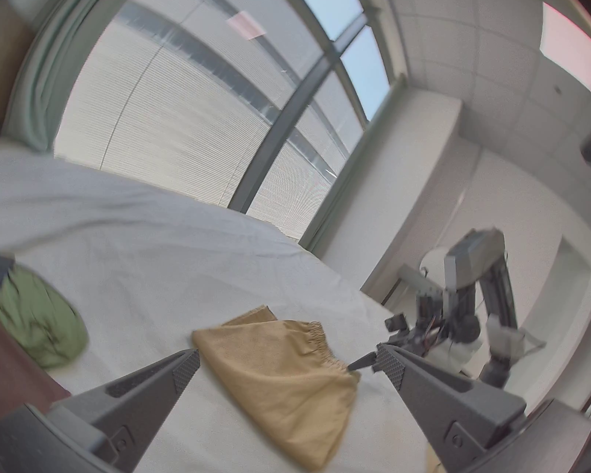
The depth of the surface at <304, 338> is 14 in.
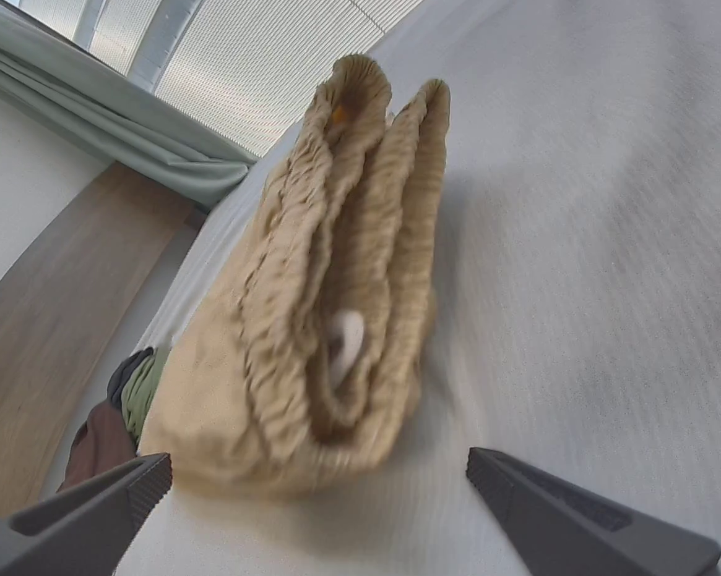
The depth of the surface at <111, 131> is 35 in.
